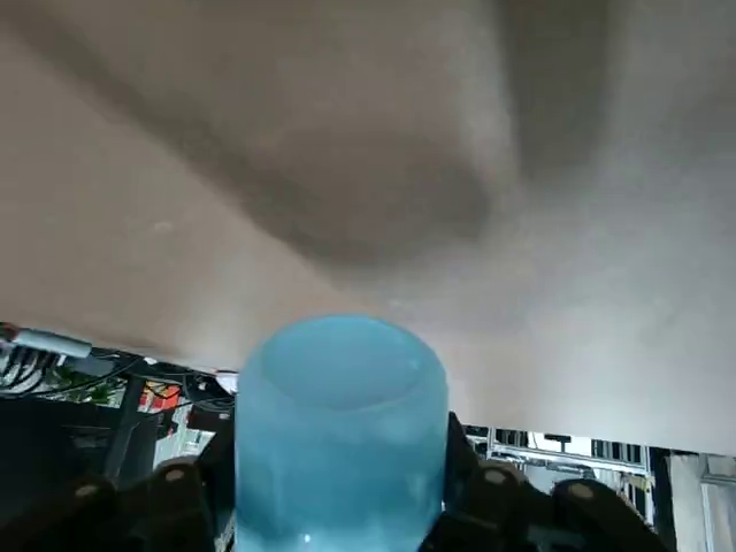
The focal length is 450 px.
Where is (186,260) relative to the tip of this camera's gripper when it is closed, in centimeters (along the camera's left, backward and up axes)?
(7.2, -3.8, 6.0)

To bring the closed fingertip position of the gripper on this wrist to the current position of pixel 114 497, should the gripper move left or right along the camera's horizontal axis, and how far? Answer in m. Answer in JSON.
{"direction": "left", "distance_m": 0.049}

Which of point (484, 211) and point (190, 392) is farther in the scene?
point (190, 392)

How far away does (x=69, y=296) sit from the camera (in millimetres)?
312

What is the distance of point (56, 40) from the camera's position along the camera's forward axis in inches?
3.21

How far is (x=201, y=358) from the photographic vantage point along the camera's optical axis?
0.58m

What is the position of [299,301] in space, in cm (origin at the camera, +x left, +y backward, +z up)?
(3.6, -23.1, -1.0)

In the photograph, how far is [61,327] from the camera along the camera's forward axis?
484 mm

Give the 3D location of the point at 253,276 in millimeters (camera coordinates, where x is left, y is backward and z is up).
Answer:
(52, -201, 3)

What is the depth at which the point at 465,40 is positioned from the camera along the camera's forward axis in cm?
6.8

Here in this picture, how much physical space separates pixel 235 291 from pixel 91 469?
1048 mm

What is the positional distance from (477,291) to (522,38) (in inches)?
4.63

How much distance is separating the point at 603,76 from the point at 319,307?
183 mm

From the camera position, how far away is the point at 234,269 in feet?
0.65

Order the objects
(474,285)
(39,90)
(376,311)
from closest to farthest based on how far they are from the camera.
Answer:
(39,90)
(474,285)
(376,311)

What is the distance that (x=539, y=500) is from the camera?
10.0 cm

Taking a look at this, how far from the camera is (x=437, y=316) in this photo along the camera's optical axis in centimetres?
21.8

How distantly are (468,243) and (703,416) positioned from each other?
1.344 feet

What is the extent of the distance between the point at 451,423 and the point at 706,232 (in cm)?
8.4

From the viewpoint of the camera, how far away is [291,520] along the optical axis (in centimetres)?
10.5

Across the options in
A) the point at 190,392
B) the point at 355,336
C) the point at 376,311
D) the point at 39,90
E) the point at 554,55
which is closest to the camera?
the point at 554,55

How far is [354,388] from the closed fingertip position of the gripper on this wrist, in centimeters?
5.3

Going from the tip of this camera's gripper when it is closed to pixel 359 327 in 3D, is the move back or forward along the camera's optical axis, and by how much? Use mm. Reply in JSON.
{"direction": "back", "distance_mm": 24}

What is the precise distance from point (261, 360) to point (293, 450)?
0.082ft

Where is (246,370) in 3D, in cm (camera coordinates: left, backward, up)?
(3.2, -11.4, -2.3)

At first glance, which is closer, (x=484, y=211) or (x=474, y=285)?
(x=484, y=211)

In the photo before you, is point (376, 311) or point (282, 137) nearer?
point (282, 137)
